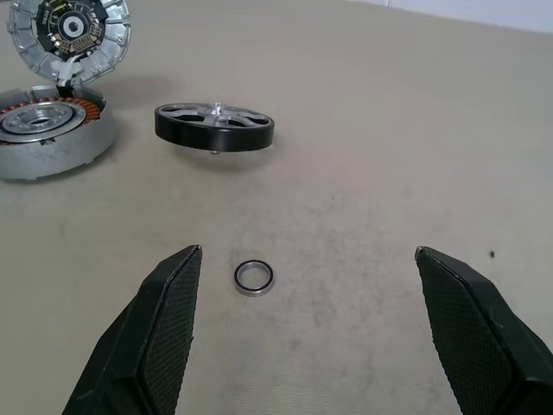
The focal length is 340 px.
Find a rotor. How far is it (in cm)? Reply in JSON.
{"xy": [214, 126], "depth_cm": 19.8}
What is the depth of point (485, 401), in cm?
6.7
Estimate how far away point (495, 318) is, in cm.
6.8
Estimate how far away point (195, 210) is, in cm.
19.1
